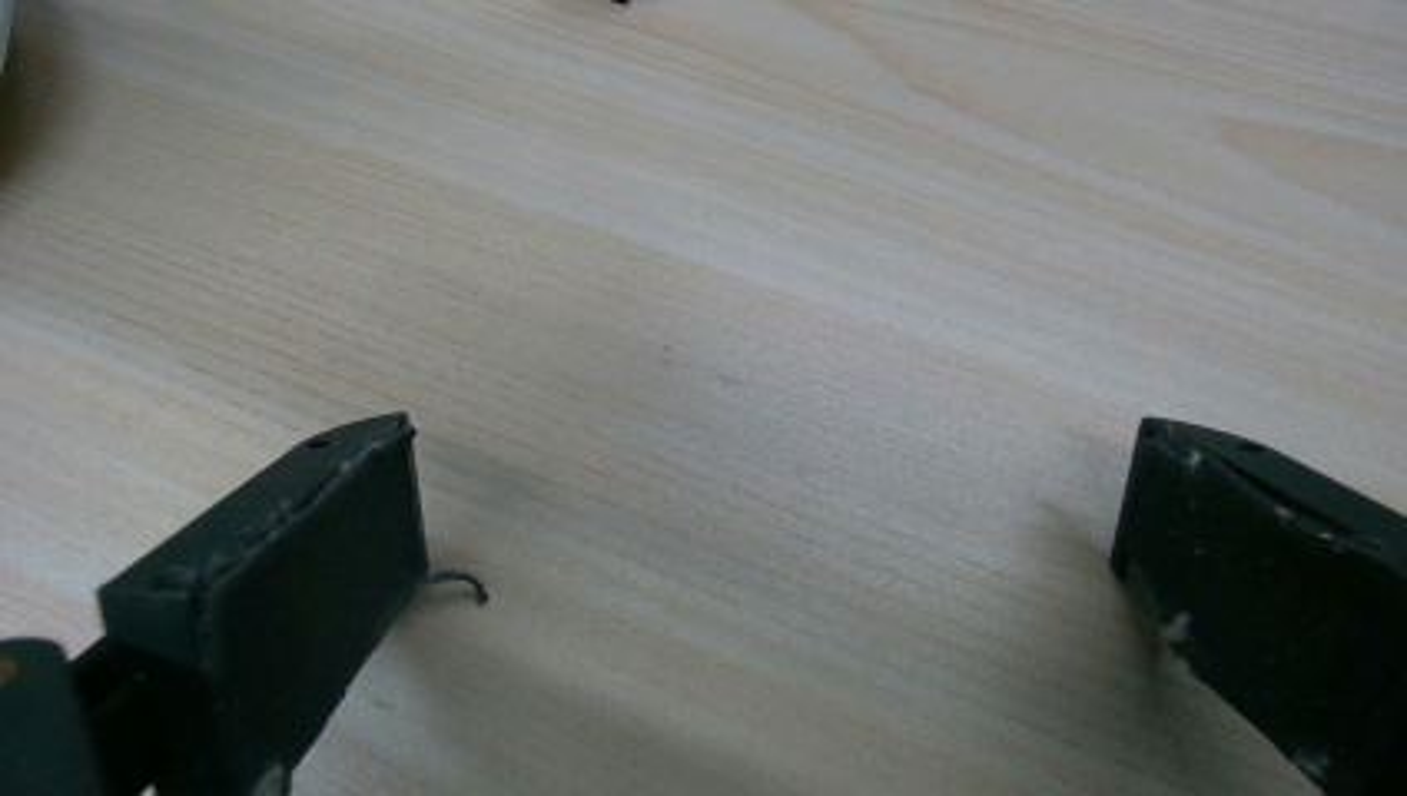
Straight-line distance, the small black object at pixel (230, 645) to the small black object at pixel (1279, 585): 4 inches.
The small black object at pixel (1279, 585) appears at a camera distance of 3 inches.
